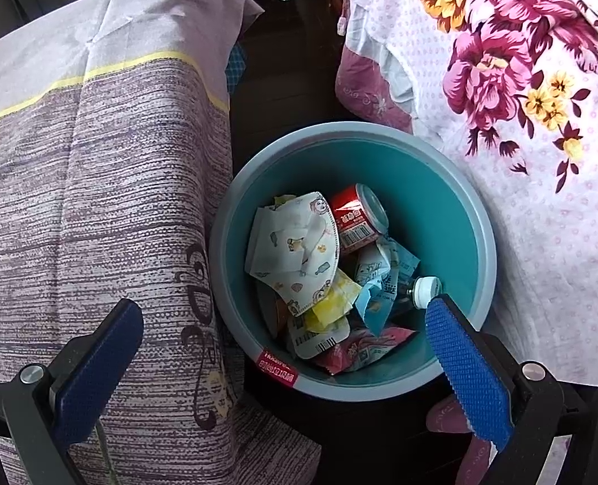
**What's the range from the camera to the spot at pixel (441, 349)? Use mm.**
approx. 101 millimeters

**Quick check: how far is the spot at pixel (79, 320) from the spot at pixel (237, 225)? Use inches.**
approx. 5.9 inches

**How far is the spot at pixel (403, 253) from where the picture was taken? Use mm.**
approx. 382 millimeters

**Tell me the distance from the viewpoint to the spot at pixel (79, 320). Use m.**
approx. 0.191 meters

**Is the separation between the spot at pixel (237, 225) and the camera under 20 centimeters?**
nope

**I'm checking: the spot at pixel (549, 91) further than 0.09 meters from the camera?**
yep

